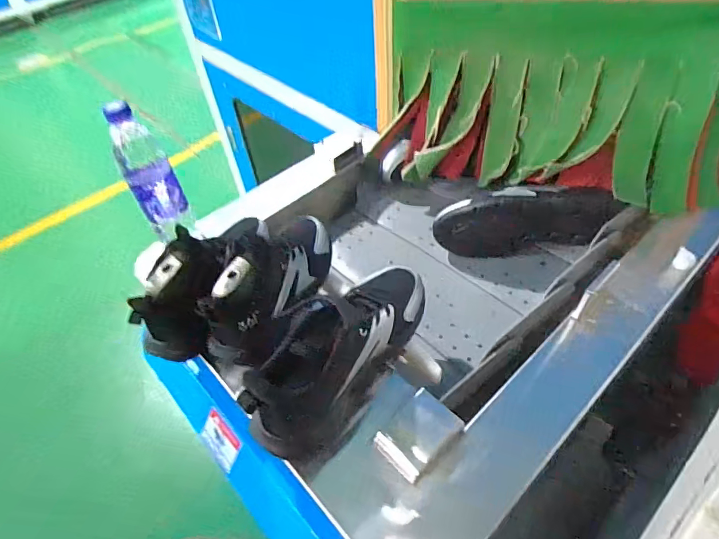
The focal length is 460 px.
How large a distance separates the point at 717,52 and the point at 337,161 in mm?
585

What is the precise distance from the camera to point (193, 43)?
135.8 centimetres

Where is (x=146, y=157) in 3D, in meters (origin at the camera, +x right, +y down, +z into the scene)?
(-0.289, -0.152, 0.622)

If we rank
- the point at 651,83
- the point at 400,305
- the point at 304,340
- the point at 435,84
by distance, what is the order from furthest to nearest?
the point at 435,84 > the point at 651,83 > the point at 400,305 > the point at 304,340

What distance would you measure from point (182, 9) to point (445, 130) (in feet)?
3.050

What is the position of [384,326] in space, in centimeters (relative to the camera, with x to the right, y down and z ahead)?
(2.9, 6.7, 54.0)

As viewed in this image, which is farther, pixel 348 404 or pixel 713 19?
pixel 713 19

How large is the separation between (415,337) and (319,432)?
0.223 meters

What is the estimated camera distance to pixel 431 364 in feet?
1.914

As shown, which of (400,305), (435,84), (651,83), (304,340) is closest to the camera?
(304,340)

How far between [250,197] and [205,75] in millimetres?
816

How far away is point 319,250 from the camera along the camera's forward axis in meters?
0.664

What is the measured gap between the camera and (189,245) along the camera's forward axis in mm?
590

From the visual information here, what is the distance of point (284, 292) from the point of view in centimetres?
60.8

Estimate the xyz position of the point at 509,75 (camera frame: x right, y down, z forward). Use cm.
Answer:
(24.0, -31.1, 73.3)

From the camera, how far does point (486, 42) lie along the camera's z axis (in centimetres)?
70.9

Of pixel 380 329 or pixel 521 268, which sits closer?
pixel 380 329

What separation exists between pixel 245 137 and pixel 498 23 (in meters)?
0.999

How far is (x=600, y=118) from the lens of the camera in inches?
27.70

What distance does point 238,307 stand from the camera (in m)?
0.556

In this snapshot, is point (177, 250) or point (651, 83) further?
point (651, 83)

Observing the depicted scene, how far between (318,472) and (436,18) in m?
0.677

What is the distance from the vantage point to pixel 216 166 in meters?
2.319
